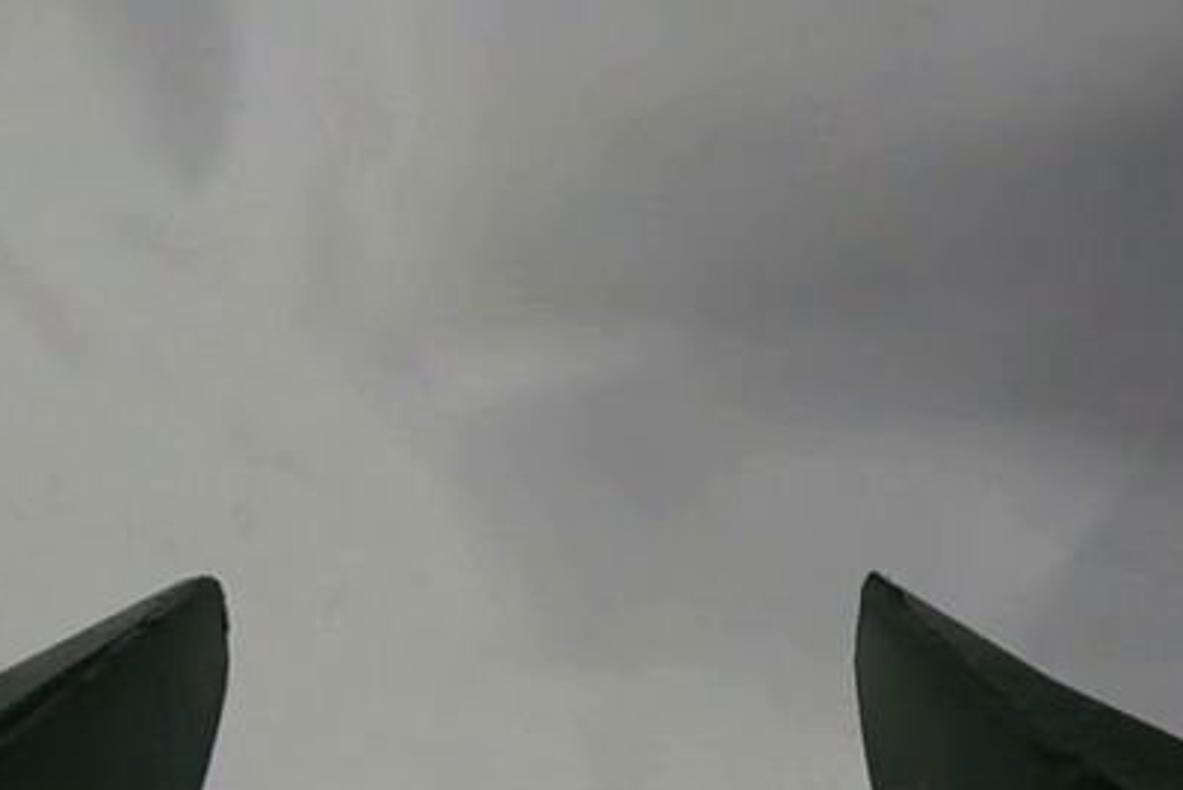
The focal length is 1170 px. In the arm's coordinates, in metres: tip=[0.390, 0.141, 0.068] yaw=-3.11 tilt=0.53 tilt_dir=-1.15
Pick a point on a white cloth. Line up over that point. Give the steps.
White cloth: pixel (536, 220)
Going straight down, the gripper lands at: (616, 459)
Offset right in the picture: about -0.013 m
Offset up in the picture: about 0.040 m
Picture right, in the arm's axes = (cos(yaw), sin(yaw)) = (cos(-3.11), sin(-3.11)) = (-1.000, -0.032)
Picture up, in the arm's axes = (-sin(yaw), cos(yaw)) = (0.032, -1.000)
Move = offset right * picture right + offset up * picture up = -0.013 * (-1.000, -0.032) + 0.040 * (0.032, -1.000) = (0.014, -0.040) m
Target = tip + move = (0.390, 0.141) + (0.014, -0.040) = (0.404, 0.101) m
Distance to move = sqrt(0.014^2 + (-0.040)^2) = 0.042 m
Lined up to begin with (within 0.02 m)? 0.042 >= 0.02, so no
